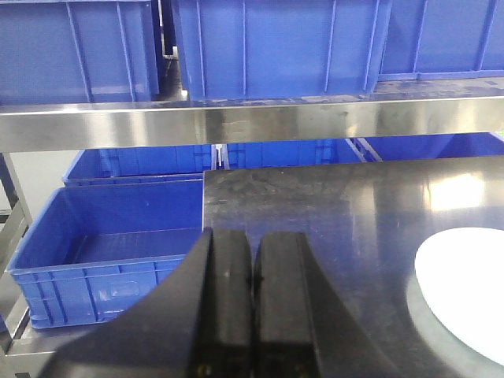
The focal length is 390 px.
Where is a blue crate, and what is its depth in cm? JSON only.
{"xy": [102, 244], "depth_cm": 113.6}
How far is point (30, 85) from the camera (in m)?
0.58
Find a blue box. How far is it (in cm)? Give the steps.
Location: (246, 49)
Opposite edges: (179, 50), (382, 50)
Span in pixels = 382 - 179 = 203 px
True span ≈ 31.8 cm
Depth = focal length * true span / span in pixels = 390 * 31.8 / 203 = 61.1 cm
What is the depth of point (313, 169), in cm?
60.8
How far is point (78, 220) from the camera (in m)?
1.14
